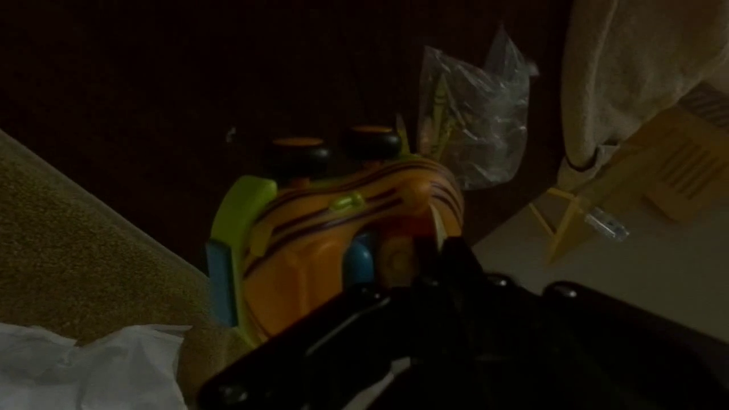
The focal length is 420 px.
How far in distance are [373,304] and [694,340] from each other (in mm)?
77

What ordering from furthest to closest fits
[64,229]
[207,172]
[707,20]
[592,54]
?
1. [707,20]
2. [592,54]
3. [207,172]
4. [64,229]

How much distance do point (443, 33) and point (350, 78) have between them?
80 millimetres

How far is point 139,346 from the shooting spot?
30.4 cm

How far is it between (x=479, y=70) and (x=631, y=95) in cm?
38.7

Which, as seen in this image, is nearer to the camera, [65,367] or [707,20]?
[65,367]

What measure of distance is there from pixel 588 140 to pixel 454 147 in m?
0.26

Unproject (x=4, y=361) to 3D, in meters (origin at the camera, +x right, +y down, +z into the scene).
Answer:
(-0.210, 0.089, 0.242)

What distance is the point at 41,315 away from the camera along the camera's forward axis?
25.3 centimetres

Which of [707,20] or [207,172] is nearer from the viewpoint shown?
[207,172]

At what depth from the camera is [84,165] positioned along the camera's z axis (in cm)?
22.1

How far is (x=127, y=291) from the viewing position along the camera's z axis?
283mm

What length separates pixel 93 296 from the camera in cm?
26.8

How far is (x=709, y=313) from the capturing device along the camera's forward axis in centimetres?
168.9

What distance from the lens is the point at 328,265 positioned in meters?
0.14

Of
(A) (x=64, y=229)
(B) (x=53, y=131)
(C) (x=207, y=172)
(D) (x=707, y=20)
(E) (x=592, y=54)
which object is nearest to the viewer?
(B) (x=53, y=131)

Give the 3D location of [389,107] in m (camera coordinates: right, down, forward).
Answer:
(0.017, -0.079, 0.327)

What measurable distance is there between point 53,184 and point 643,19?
54.7 cm

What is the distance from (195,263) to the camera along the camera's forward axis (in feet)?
1.04

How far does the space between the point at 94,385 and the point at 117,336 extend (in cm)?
3.3

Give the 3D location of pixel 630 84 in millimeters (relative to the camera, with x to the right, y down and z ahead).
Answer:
(343, -161, 545)

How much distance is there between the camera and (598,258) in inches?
82.60

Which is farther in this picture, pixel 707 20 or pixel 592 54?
pixel 707 20
